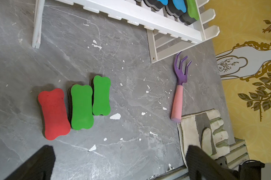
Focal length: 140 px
<question>How far to go forward till I'm level with the hand rake seen at [178, 95]?</question>
<answer>10.7 in</answer>
<question>How far across, left or right, is the hand rake seen at [178, 95] from the jaws?</question>
<answer>Right: 6.9 in</answer>
